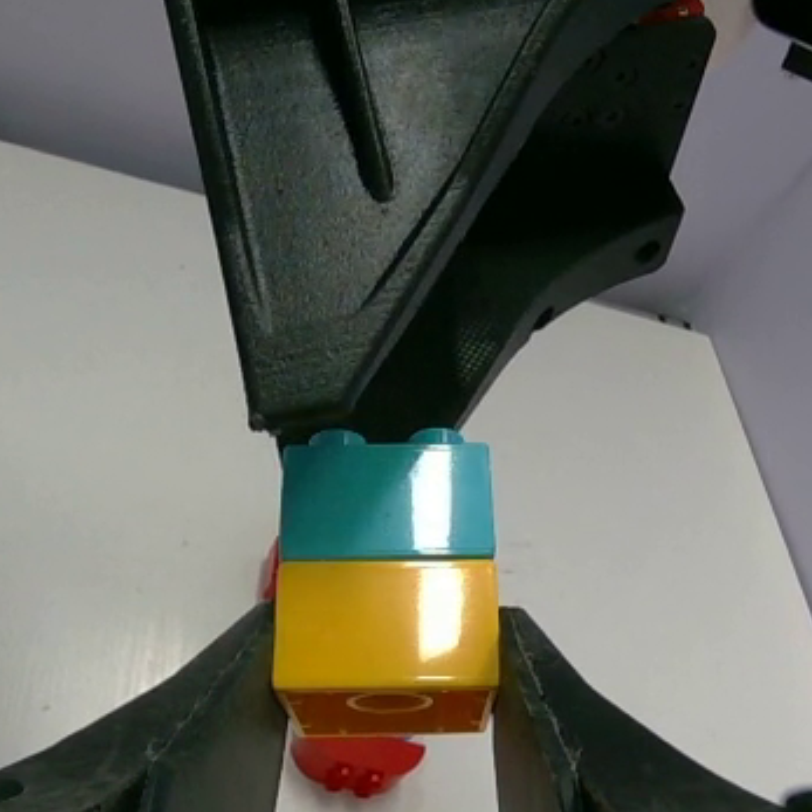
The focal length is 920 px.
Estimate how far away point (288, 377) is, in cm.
11.3
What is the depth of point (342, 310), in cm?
11.7
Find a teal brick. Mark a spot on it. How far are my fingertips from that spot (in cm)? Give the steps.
Where the fingertips would meet: at (390, 627), depth ~ 14.9 cm
Teal brick: at (361, 499), depth ~ 13.4 cm
Ahead = object depth - fingertip depth = 13.4 - 14.9 = -1.5 cm
Right of the fingertips ~ -0.4 cm
Down from the fingertips ~ -2.0 cm
Total distance = sqrt(ahead**2 + right**2 + down**2) = sqrt((-1.5)**2 + (-0.4)**2 + (-2.0)**2) = 2.5 cm
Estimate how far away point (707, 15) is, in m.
0.18
